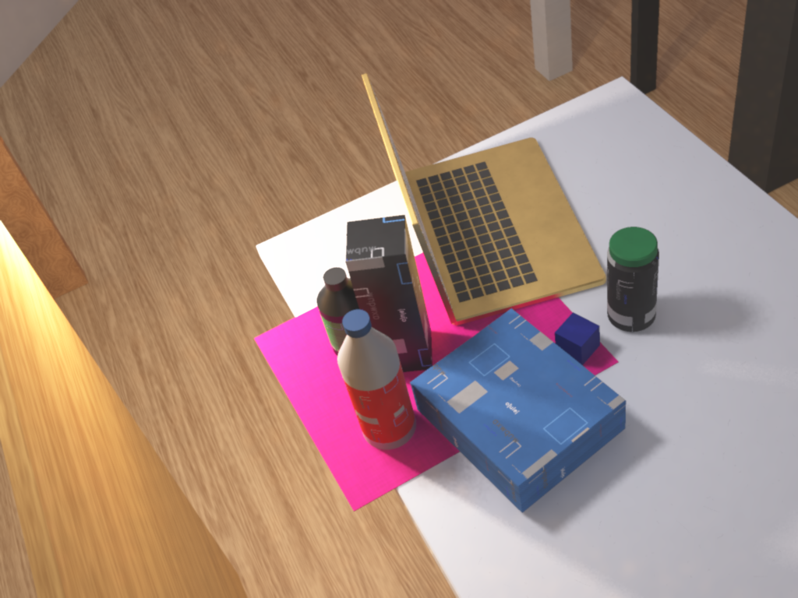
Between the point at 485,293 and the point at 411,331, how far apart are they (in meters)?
0.16

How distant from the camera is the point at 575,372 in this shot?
1132 mm

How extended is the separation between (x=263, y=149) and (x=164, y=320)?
69.7 cm

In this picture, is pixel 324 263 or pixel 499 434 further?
pixel 324 263

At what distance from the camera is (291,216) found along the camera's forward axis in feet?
9.05

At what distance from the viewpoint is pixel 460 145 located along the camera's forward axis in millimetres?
2839

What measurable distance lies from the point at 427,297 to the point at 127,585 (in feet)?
1.86

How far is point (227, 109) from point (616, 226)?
2064 mm

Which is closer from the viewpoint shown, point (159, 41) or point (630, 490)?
point (630, 490)

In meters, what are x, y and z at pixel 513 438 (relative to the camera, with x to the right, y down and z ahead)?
(0.130, 0.159, 1.087)

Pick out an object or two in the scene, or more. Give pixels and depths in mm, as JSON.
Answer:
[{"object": "jar", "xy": [632, 279], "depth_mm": 1151}, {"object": "box", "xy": [519, 408], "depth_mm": 1113}]

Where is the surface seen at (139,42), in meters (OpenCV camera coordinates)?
(-0.955, -0.946, 3.516)

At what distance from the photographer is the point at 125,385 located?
2.44 m

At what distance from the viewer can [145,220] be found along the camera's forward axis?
2853 millimetres

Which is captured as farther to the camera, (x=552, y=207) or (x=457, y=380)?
(x=552, y=207)

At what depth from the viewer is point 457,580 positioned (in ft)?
3.46

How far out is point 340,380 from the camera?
126.0 cm

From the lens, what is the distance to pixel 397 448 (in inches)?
46.32
